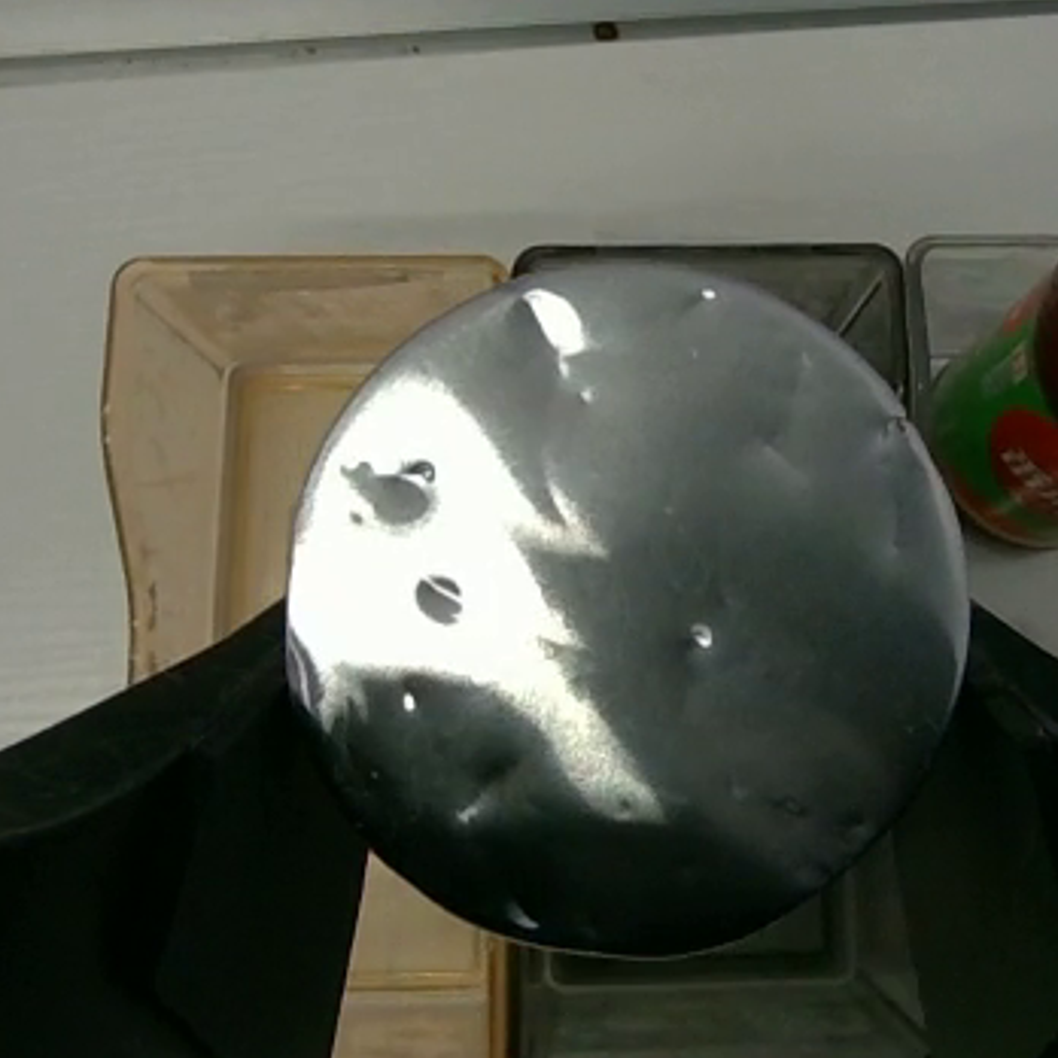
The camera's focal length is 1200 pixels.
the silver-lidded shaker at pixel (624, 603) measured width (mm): 54
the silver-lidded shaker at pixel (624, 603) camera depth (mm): 94
